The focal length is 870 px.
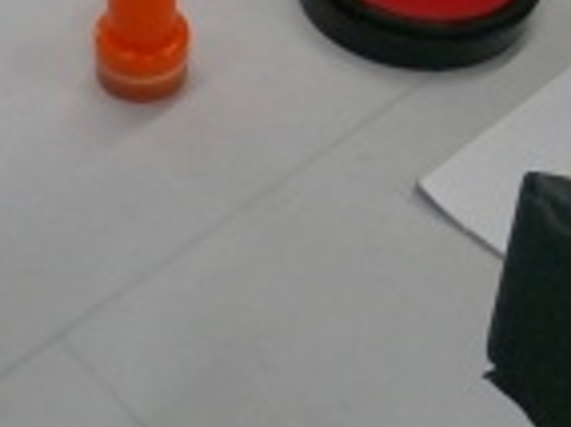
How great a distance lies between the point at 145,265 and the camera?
0.654 feet

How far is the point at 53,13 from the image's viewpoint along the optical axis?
0.25 metres

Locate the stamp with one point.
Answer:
(145,17)

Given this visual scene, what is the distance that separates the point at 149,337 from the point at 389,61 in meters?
0.11

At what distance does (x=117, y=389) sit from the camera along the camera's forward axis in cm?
17.8

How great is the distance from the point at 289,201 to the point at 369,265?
0.084 feet

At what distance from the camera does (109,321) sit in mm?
188

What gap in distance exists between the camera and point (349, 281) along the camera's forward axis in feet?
0.67

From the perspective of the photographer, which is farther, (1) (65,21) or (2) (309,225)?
(1) (65,21)

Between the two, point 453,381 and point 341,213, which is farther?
point 341,213

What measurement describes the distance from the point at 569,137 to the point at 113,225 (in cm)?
12.2

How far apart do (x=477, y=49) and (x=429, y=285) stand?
0.08 metres

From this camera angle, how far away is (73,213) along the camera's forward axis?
20.6 centimetres

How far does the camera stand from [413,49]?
251 mm

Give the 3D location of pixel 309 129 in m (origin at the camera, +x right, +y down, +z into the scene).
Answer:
(0.005, -0.022, 0.235)

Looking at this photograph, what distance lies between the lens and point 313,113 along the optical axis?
0.785ft

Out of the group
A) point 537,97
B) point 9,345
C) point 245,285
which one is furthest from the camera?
point 537,97

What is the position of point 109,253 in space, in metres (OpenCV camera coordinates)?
(-0.041, 0.009, 0.200)
